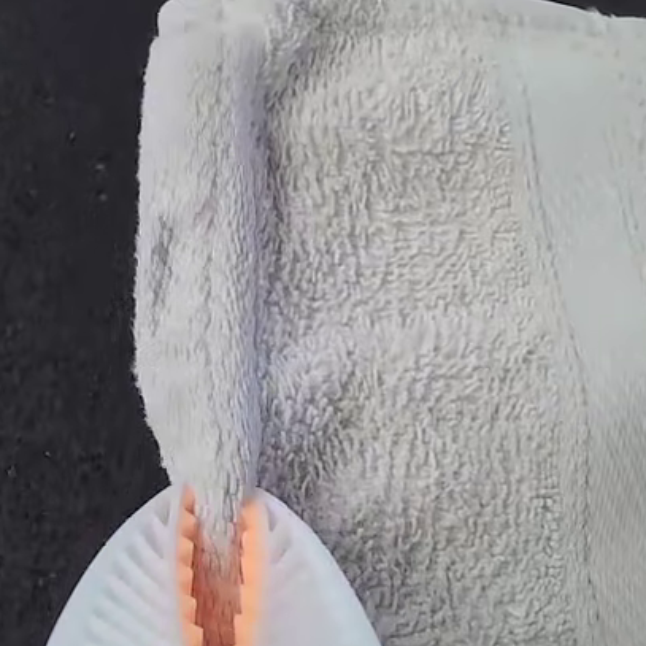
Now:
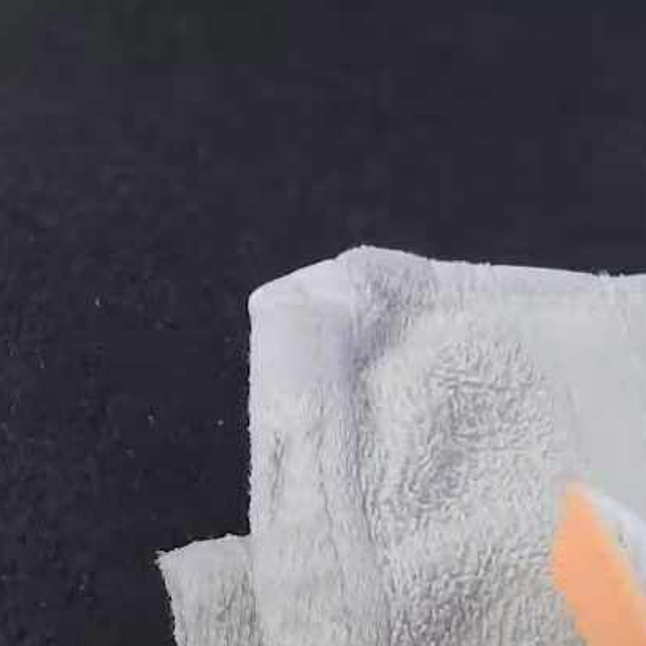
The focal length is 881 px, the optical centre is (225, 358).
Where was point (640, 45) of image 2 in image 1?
out of view
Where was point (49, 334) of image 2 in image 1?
out of view
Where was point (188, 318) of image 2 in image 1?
out of view
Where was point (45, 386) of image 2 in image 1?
out of view
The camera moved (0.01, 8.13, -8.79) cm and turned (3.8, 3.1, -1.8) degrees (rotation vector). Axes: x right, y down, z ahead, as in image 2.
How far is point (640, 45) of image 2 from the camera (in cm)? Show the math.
Same point in image 1: out of view, so can't triangulate
Depth ≈ 23.3 cm
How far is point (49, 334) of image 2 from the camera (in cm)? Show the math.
Same point in image 1: out of view, so can't triangulate
Depth ≈ 17.8 cm
